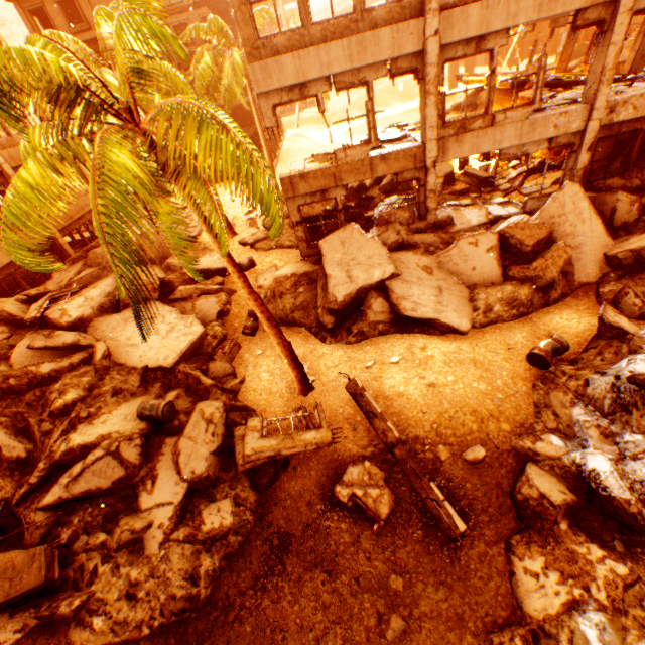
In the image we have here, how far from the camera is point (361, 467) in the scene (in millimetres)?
6688

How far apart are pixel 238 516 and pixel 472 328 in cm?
772

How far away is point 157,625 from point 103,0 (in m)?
37.2

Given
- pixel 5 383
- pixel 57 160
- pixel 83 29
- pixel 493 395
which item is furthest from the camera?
pixel 83 29

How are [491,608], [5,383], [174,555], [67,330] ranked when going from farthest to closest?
[67,330] > [5,383] > [174,555] > [491,608]

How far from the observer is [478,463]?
6.63 metres

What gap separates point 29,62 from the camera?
14.1ft

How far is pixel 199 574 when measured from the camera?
21.0ft

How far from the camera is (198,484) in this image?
7285mm

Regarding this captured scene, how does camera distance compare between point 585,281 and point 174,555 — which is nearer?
point 174,555

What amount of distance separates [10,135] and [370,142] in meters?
17.0

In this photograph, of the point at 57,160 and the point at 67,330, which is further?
the point at 67,330

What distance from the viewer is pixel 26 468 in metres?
8.13

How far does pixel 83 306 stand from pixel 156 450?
705 cm

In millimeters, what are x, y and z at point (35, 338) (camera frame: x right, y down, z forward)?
(-9495, 517, 10680)

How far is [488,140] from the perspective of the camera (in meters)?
10.3

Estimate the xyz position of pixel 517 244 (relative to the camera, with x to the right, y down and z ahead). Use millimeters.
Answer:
(6000, -2403, 9922)

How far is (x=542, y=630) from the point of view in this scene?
4691 millimetres

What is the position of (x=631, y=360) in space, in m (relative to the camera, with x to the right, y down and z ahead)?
(5.63, 0.69, 5.88)

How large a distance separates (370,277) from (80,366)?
9.55m

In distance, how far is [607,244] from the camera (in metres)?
9.67

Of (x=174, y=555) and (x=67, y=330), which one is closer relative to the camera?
(x=174, y=555)

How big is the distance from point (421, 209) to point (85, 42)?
31.7 metres
